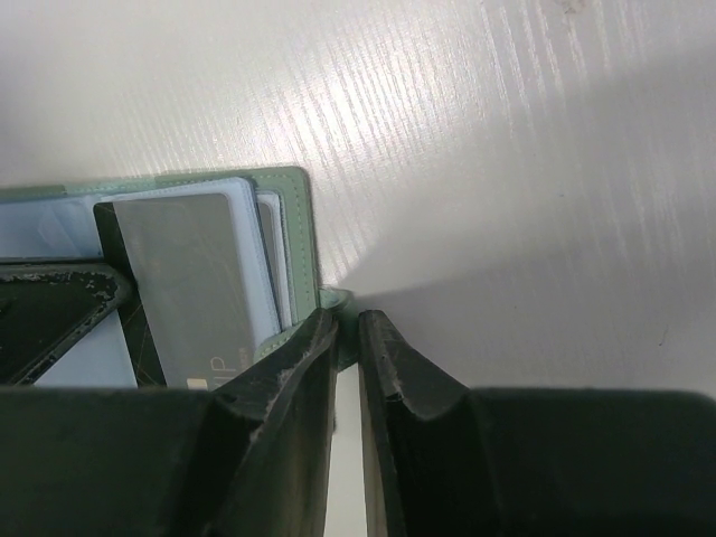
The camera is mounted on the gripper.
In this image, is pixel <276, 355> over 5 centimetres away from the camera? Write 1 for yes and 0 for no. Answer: 1
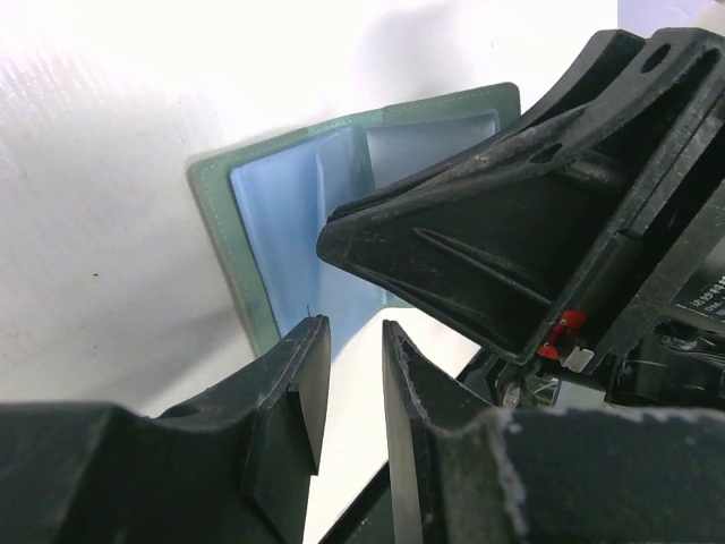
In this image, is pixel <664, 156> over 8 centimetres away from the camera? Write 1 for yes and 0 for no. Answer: 1
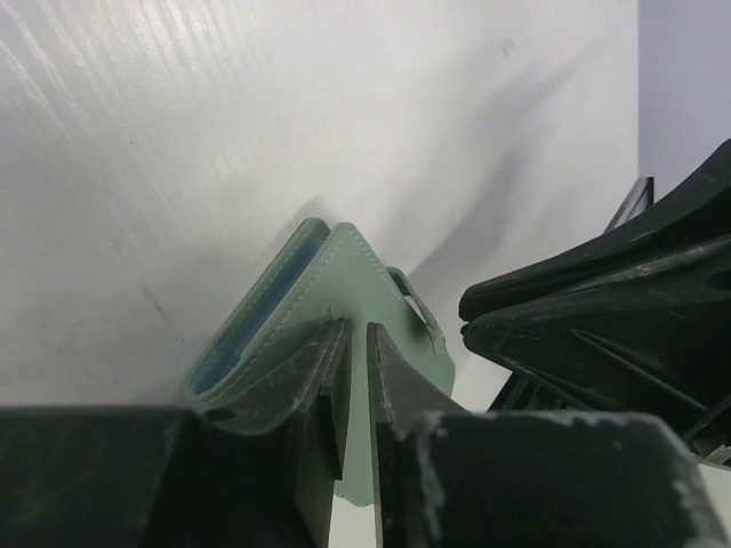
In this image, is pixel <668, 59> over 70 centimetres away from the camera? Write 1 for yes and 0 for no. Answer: 0
